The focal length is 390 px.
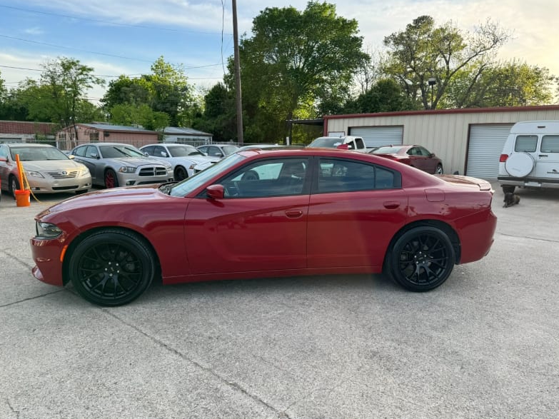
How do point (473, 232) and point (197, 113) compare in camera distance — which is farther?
point (197, 113)

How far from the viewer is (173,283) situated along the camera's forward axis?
12.4 ft

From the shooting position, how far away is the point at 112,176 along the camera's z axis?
11369mm

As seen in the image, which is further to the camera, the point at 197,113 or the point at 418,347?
the point at 197,113

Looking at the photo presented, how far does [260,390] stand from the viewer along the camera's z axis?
8.08ft

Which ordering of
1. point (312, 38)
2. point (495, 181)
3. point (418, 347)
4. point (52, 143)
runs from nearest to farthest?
point (418, 347) → point (495, 181) → point (52, 143) → point (312, 38)

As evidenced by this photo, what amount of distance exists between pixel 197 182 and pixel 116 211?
0.84 meters

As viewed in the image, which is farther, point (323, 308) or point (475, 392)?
point (323, 308)

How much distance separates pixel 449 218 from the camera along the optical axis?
403cm

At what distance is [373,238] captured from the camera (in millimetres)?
3951

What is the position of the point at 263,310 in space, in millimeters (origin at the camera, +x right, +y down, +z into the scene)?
(-150, 930, 3610)

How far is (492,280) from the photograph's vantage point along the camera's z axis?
178 inches

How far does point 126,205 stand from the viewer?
3.63 metres

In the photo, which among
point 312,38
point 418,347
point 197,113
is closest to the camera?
point 418,347

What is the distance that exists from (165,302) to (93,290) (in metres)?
0.65

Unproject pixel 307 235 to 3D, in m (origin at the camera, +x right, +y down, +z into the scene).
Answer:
(0.27, 0.25, 3.82)

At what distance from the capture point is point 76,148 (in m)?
13.3

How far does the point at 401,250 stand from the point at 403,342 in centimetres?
116

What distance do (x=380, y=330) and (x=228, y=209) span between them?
1718mm

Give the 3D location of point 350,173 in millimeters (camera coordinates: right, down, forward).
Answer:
(724, -366, 4026)

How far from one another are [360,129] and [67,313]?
19.5 m

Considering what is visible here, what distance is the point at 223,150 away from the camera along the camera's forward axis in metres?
15.9

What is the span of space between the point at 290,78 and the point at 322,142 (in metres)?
28.7
